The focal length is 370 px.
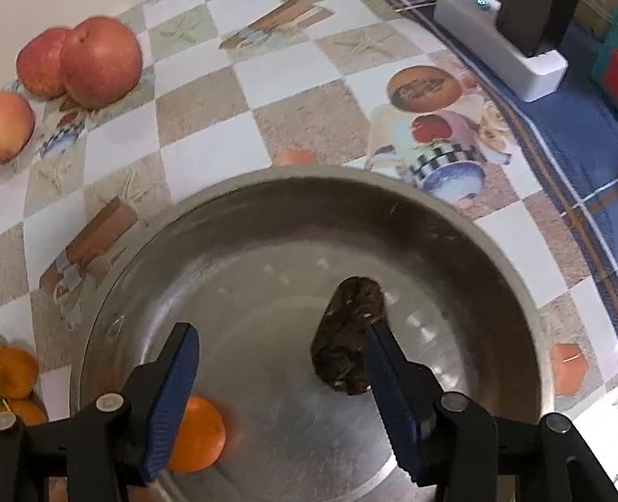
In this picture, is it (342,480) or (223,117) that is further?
(223,117)

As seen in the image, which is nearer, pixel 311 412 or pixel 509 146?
pixel 311 412

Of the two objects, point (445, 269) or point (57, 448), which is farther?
point (445, 269)

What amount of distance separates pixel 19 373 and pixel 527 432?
257 mm

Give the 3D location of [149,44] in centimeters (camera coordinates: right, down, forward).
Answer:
(-15.1, -20.0, 29.5)

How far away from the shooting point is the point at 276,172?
185 millimetres

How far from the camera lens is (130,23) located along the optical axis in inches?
12.23

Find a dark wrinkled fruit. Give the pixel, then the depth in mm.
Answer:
(348, 335), 155 mm

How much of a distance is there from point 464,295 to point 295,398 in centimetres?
9.8

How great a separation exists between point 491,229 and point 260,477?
183 millimetres

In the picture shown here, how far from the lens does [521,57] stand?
0.670ft

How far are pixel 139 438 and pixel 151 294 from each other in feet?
0.44

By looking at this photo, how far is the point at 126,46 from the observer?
0.772 ft

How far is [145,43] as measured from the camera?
29.7cm

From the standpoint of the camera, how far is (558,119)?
21.1 centimetres

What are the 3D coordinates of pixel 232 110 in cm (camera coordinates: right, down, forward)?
(-5.0, -9.4, 23.2)

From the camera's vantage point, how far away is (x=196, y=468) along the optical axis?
0.484 ft

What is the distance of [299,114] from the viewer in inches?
8.87
